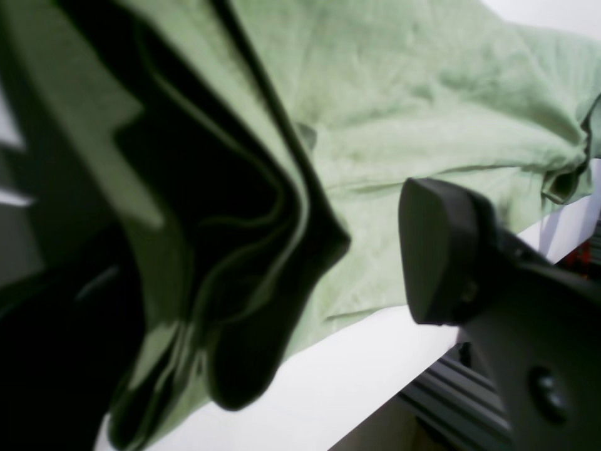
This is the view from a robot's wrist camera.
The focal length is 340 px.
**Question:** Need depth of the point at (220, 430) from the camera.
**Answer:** 15.9 cm

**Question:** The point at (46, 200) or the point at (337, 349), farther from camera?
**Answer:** The point at (337, 349)

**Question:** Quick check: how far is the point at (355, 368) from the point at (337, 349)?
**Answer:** 4.4 cm

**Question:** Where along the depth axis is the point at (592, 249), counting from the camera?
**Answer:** 101.4 cm

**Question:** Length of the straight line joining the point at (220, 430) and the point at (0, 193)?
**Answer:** 13.3 cm

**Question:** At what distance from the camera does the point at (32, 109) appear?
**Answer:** 8.1 cm

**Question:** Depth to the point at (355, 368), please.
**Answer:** 22.4 cm

